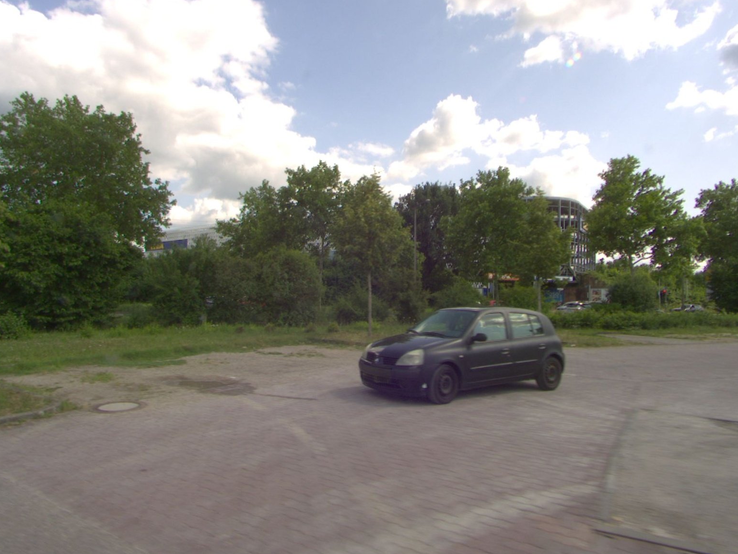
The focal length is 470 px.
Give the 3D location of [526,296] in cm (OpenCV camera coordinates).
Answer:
(940, 112, 2854)

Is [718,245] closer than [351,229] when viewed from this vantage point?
No

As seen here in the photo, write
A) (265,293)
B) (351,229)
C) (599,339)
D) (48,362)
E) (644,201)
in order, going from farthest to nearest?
(644,201)
(265,293)
(599,339)
(351,229)
(48,362)

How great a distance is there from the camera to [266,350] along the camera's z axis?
13.6 meters

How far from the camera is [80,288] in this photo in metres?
19.1

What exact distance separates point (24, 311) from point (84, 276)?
2.56m

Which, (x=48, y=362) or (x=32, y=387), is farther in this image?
(x=48, y=362)

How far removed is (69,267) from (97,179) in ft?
34.3

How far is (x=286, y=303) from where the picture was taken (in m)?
23.6

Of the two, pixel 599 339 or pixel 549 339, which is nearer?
pixel 549 339

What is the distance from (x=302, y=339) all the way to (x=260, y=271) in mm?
8177

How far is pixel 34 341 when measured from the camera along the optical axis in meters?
13.0

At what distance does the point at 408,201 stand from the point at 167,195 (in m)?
43.9

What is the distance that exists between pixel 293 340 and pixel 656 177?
131ft

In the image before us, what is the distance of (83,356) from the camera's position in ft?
33.8

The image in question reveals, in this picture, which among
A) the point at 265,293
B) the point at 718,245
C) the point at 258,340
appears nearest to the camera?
the point at 258,340

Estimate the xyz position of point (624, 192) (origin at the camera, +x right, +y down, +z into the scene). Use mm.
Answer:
(22246, -7046, 42324)

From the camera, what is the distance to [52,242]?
18.0 meters

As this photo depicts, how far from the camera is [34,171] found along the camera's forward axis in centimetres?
2723

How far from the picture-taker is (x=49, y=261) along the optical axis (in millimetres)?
17772

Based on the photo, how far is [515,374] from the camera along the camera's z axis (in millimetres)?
7673

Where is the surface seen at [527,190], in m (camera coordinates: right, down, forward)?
(12.00, -6.27, 36.55)

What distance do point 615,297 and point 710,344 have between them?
41.4ft
